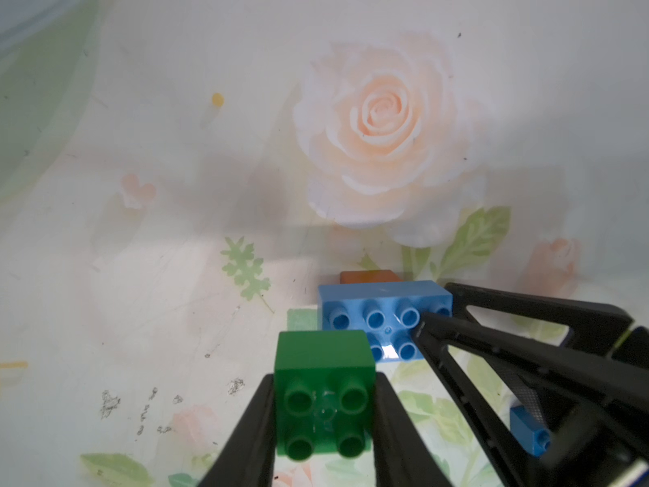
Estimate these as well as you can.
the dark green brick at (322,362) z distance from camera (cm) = 9
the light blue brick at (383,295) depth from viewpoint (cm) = 14
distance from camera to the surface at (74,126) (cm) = 14
